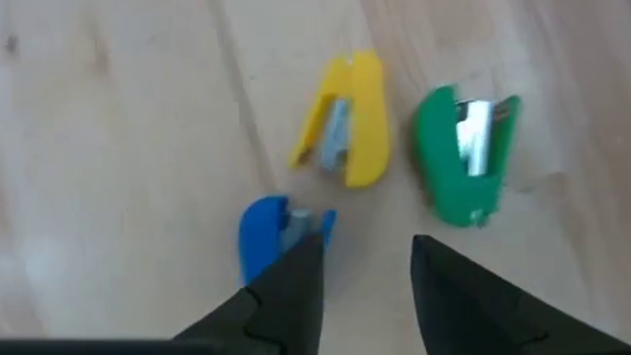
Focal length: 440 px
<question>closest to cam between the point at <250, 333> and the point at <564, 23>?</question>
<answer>The point at <250, 333>.</answer>
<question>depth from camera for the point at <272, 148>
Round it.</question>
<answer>Roughly 14 cm.</answer>
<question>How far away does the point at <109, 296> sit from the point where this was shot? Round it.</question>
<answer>Roughly 15 cm.</answer>
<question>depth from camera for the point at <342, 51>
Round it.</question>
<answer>Roughly 14 cm.</answer>
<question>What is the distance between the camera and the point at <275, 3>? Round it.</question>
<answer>Roughly 14 cm.</answer>
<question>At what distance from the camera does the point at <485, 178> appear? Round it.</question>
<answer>Roughly 12 cm.</answer>
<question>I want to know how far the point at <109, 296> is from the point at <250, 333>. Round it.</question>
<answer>Roughly 11 cm.</answer>
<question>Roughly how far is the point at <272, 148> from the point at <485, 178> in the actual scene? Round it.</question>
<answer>Roughly 7 cm.</answer>
